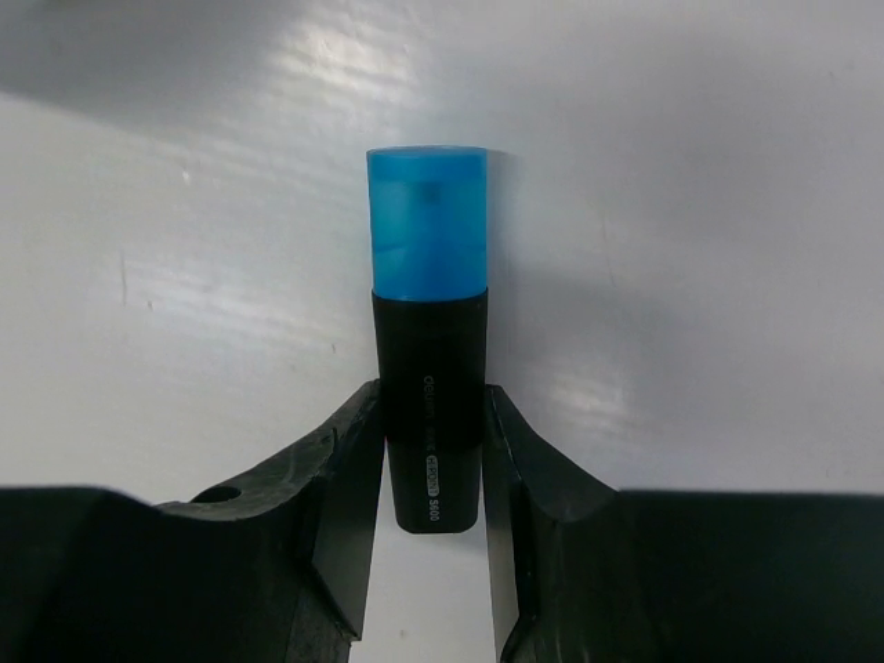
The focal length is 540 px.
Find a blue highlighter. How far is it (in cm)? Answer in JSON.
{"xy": [428, 194], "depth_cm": 11.1}
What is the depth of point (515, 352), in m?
0.149
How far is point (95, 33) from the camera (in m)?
0.122
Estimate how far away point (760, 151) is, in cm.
12.8
